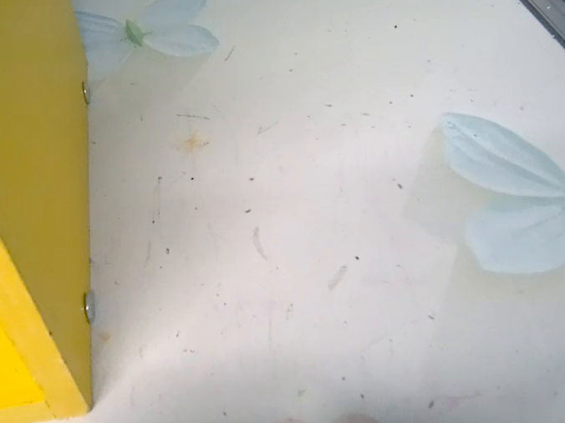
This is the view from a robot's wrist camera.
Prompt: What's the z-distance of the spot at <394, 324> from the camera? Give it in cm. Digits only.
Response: 21.4

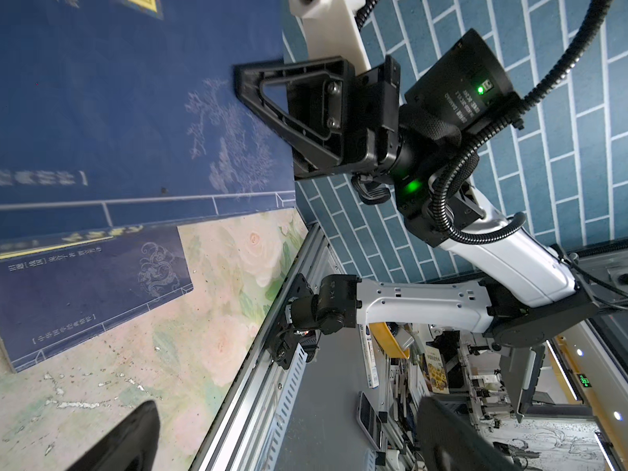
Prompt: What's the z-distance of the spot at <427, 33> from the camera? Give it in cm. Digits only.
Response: 53.8

